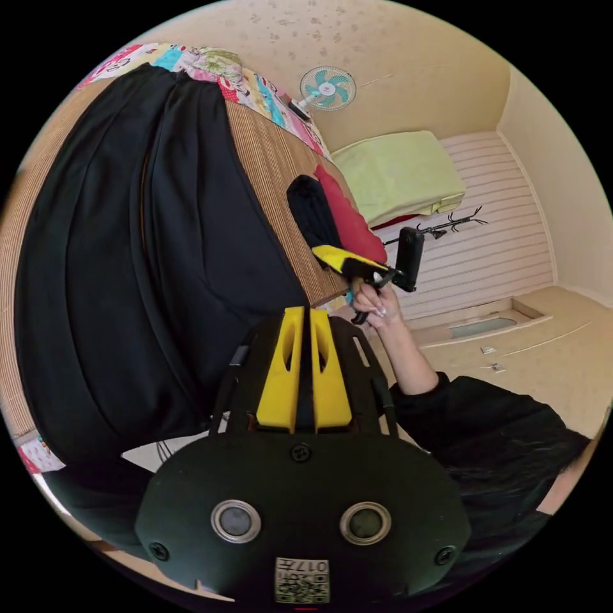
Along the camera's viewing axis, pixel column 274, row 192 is 40.0 cm out.
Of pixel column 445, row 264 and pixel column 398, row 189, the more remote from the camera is pixel column 445, row 264.
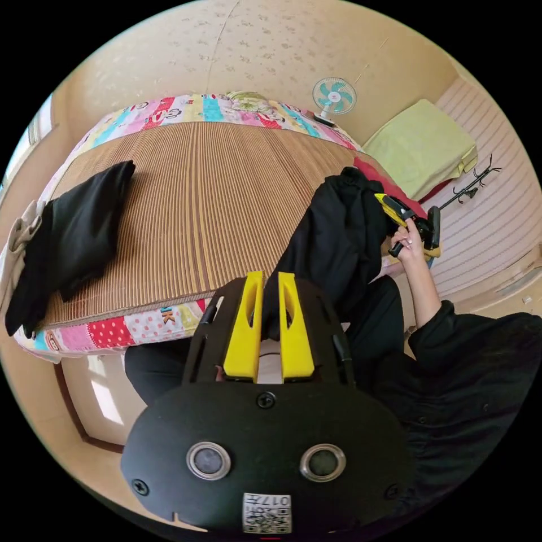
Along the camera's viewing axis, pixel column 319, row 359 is 6.5 cm out.
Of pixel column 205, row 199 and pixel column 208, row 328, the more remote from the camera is pixel column 205, row 199.
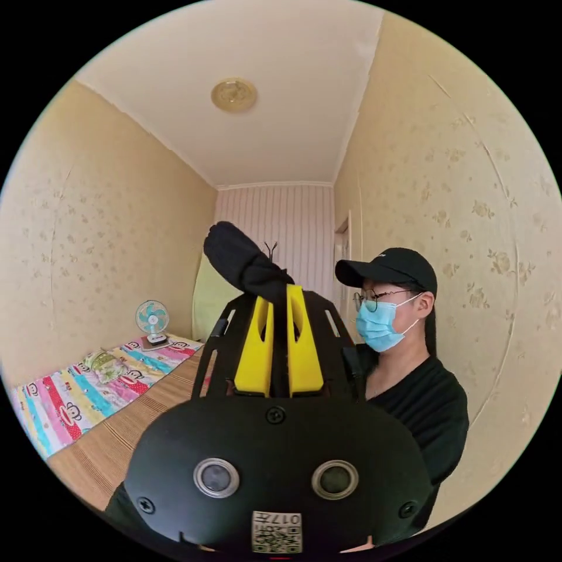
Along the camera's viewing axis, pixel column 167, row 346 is 137.8 cm out.
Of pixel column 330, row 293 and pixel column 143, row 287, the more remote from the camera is pixel column 330, row 293.
